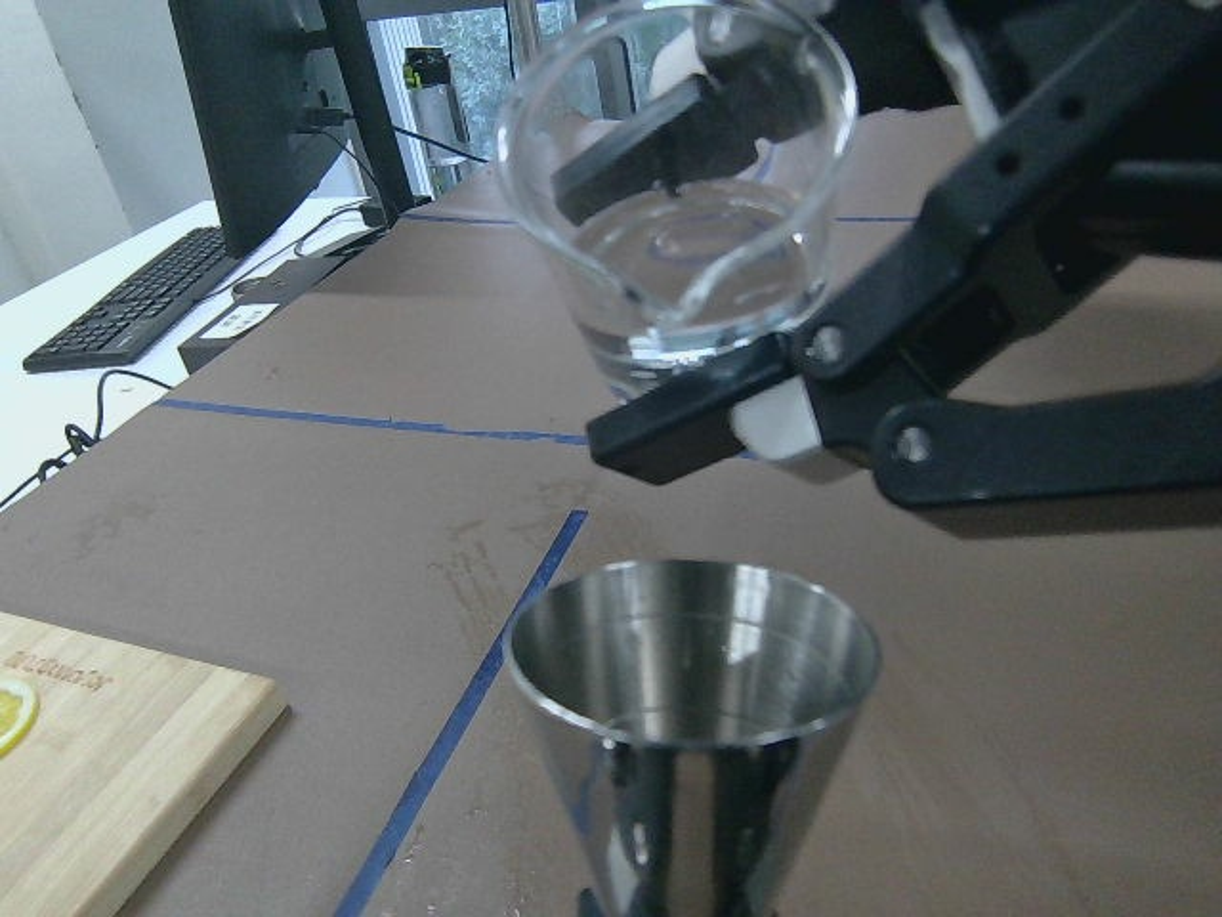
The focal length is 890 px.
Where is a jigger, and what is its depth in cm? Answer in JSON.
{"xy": [694, 688], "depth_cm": 19.3}
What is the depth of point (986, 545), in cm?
45.0
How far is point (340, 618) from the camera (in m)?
0.469
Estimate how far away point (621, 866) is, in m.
0.158
